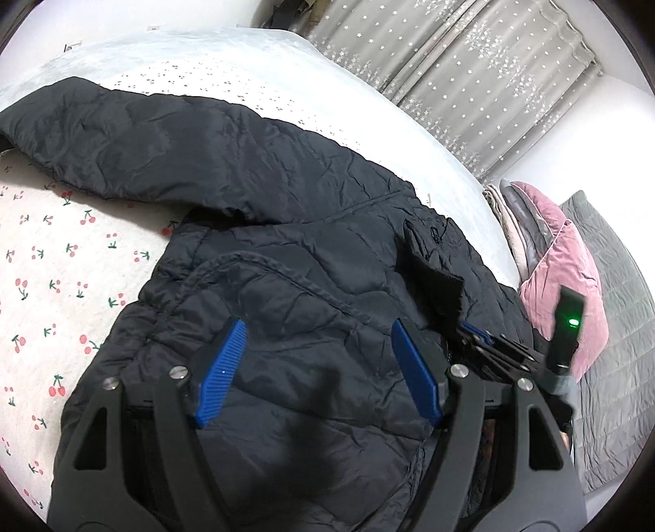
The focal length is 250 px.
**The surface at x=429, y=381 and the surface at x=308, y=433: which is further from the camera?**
The surface at x=308, y=433.

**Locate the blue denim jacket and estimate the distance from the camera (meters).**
Not in frame.

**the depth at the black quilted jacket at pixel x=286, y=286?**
About 0.161 m.

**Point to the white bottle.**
Not in view.

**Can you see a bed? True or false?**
True.

